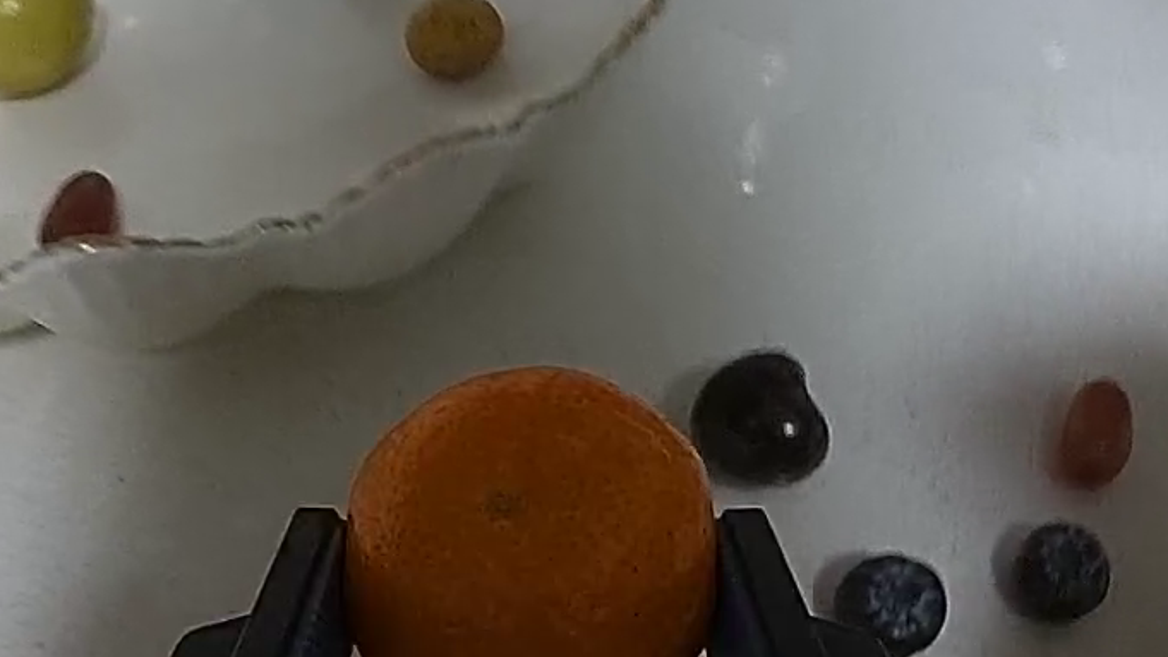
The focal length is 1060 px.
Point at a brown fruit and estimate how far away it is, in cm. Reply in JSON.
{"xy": [455, 38], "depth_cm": 29.1}
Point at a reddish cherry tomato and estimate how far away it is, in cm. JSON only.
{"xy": [1093, 433], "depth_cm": 21.3}
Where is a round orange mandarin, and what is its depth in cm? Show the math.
Location: (532, 556)
Edges: (347, 562), (714, 562)
Span in the image = 714 - 347 = 367 px
Real span ~ 3.9 cm
Distance from the camera = focal length * real span / span in the image = 1060 * 3.9 / 367 = 11.3 cm
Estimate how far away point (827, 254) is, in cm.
26.8
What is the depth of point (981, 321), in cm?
25.2
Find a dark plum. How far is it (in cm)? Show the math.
Location: (758, 419)
Edges: (729, 363), (784, 486)
Span in the image = sqrt((784 - 729)**2 + (486 - 363)**2) = 135 px
Real span ~ 2.8 cm
Distance from the camera = focal length * real span / span in the image = 1060 * 2.8 / 135 = 22.0 cm
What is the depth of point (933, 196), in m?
0.284
